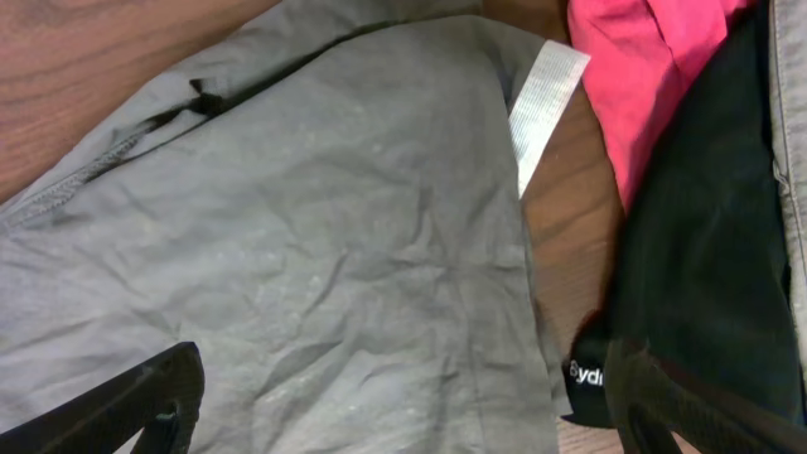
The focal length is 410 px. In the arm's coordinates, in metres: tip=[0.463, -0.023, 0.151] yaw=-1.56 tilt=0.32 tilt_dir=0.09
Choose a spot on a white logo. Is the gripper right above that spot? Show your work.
White logo: at (586, 376)
Where the gripper would land: (407, 255)
Offset right in the picture ≈ 0.112 m
Offset up in the picture ≈ -0.075 m
Picture right, in the arm's axes = (cos(yaw), sin(yaw)) = (cos(-1.56), sin(-1.56)) = (0.011, -1.000)
Picture up, in the arm's axes = (-sin(yaw), cos(yaw)) = (1.000, 0.011)
Move = offset right × picture right + offset up × picture up = 0.112 × (0.011, -1.000) + (-0.075) × (1.000, 0.011) = (-0.074, -0.113) m
Goal = tip + move = (0.463, -0.023) + (-0.074, -0.113) = (0.389, -0.136) m
Distance to move = √((-0.074)² + (-0.113)²) = 0.135 m
Lined up (within 0.02 m)? 0.135 ≥ 0.02, so no
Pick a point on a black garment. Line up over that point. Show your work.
Black garment: at (699, 308)
Where the gripper would land: (407, 255)
Offset right in the picture ≈ 0.173 m
Offset up in the picture ≈ -0.029 m
Picture right, in the arm's axes = (cos(yaw), sin(yaw)) = (cos(-1.56), sin(-1.56)) = (0.011, -1.000)
Picture up, in the arm's axes = (-sin(yaw), cos(yaw)) = (1.000, 0.011)
Move = offset right × picture right + offset up × picture up = 0.173 × (0.011, -1.000) + (-0.029) × (1.000, 0.011) = (-0.027, -0.173) m
Goal = tip + move = (0.463, -0.023) + (-0.027, -0.173) = (0.436, -0.196) m
Distance to move = √((-0.027)² + (-0.173)²) = 0.175 m
Already lined up (within 0.02 m)? 0.175 ≥ 0.02, so no
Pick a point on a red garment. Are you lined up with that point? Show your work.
Red garment: at (651, 39)
Where the gripper would land: (407, 255)
Offset right in the picture ≈ 0.135 m
Offset up in the picture ≈ 0.125 m
Picture right, in the arm's axes = (cos(yaw), sin(yaw)) = (cos(-1.56), sin(-1.56)) = (0.011, -1.000)
Picture up, in the arm's axes = (-sin(yaw), cos(yaw)) = (1.000, 0.011)
Move = offset right × picture right + offset up × picture up = 0.135 × (0.011, -1.000) + 0.125 × (1.000, 0.011) = (0.126, -0.134) m
Goal = tip + move = (0.463, -0.023) + (0.126, -0.134) = (0.589, -0.157) m
Distance to move = √(0.126² + (-0.134)²) = 0.184 m
Lined up (within 0.02 m)? 0.184 ≥ 0.02, so no
